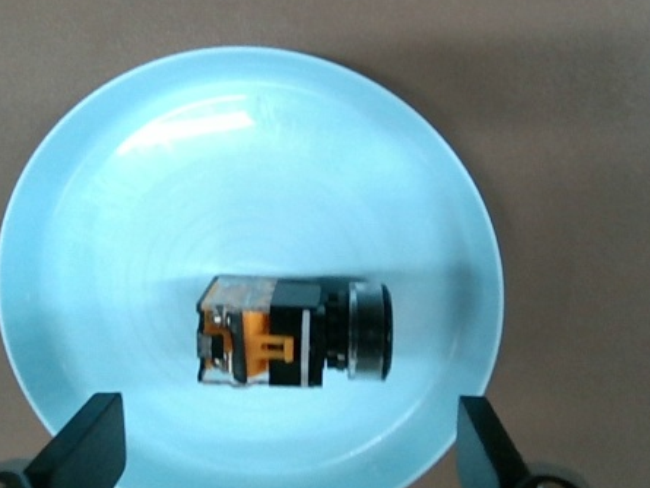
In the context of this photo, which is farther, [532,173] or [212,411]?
[212,411]

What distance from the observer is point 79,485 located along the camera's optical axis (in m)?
0.126

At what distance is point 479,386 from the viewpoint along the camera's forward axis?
0.698 ft

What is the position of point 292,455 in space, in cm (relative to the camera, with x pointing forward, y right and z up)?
(23.7, -1.3, -8.6)

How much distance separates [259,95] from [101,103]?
5.4cm

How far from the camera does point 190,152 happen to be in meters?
0.204

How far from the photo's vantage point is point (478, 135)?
207mm

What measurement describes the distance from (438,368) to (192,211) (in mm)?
112

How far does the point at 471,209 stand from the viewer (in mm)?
200

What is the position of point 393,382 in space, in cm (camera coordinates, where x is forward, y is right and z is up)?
(22.6, 2.7, -5.4)

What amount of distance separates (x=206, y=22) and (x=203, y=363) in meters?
0.121

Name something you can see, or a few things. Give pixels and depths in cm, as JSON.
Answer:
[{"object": "light blue plate", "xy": [249, 104], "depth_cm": 19.7}, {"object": "orange switch", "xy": [294, 333], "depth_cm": 19.0}]

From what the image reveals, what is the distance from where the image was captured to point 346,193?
20.7 centimetres

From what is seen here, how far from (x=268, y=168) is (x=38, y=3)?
0.103m

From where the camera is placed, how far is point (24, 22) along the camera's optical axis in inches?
7.94

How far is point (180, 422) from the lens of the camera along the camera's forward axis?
235 millimetres

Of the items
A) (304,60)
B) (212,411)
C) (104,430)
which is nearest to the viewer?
(104,430)

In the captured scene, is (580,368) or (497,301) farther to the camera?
(580,368)
